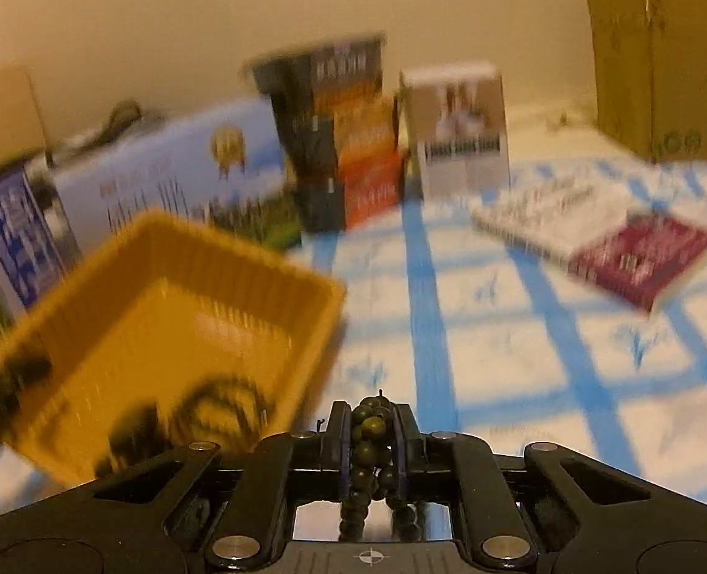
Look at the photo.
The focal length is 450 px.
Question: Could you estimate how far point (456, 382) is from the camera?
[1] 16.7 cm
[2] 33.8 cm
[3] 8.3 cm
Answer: 2

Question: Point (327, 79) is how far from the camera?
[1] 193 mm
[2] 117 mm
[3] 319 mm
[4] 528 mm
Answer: 4

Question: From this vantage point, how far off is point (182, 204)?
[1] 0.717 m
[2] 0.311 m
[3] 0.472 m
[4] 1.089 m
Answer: 3

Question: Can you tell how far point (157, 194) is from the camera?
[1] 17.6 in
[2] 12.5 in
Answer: 1

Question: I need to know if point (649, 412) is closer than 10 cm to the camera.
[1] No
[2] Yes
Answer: 1

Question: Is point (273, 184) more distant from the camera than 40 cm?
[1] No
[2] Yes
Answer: 2

